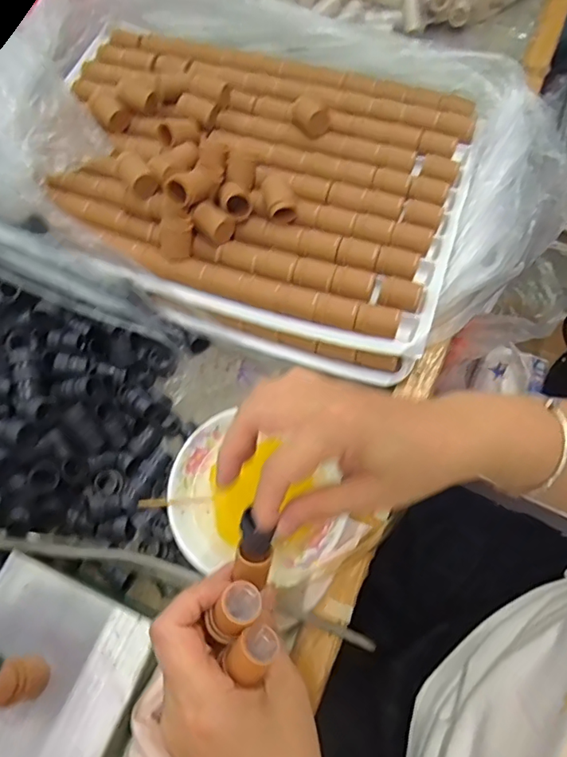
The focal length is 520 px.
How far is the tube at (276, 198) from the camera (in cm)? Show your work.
Edge pixels: (274, 174), (284, 223)
True span ≈ 4.5 cm
Span in the image = √((284 - 274)² + (223 - 174)²) = 50 px
Depth = focal length · true span / span in the image = 520 · 4.5 / 50 = 46.8 cm
